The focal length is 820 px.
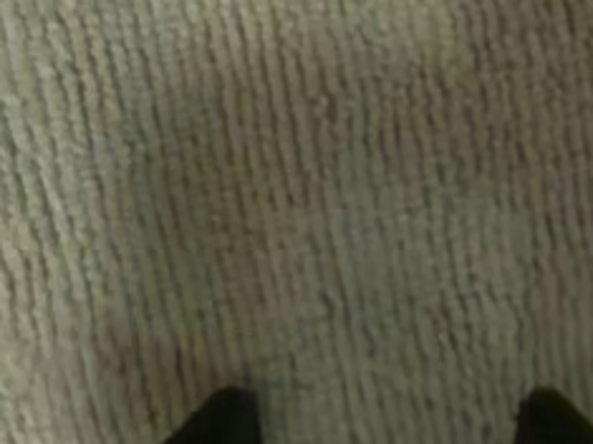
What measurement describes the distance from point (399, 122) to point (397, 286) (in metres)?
0.020

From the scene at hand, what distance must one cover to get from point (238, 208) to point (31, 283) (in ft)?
0.085

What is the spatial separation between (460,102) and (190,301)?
4.0 centimetres

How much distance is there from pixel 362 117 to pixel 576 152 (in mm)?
26

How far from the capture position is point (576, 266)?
96 millimetres

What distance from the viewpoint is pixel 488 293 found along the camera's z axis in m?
0.097

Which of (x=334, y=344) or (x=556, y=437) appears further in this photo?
(x=334, y=344)

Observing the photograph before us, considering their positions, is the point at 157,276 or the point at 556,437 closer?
the point at 556,437

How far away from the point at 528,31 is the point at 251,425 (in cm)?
5.6

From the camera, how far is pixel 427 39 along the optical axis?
93 millimetres

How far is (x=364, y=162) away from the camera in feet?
0.316

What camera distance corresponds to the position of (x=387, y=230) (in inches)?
3.85

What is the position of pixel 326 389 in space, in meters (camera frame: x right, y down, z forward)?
(0.004, 0.020, 0.102)

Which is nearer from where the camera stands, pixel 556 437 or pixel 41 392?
pixel 556 437

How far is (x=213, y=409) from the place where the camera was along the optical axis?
0.089 metres

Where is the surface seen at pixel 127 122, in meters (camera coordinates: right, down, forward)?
(-0.019, -0.012, 0.096)

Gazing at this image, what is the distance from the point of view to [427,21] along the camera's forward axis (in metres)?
0.092

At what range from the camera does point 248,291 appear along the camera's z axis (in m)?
0.100

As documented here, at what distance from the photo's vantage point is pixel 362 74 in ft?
0.308

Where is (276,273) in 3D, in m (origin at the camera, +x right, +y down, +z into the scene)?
(-0.002, 0.006, 0.099)

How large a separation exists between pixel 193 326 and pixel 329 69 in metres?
0.035
